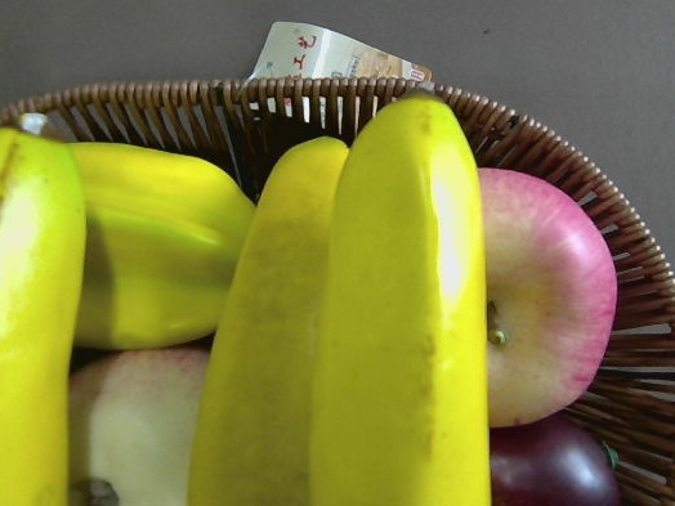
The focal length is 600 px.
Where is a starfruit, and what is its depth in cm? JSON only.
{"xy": [150, 251], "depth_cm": 18.8}
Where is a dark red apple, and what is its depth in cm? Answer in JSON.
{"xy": [550, 483], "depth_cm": 18.8}
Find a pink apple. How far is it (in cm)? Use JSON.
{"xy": [545, 316], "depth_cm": 16.9}
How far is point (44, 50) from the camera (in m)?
0.258
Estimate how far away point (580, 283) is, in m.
0.169
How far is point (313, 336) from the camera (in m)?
0.149
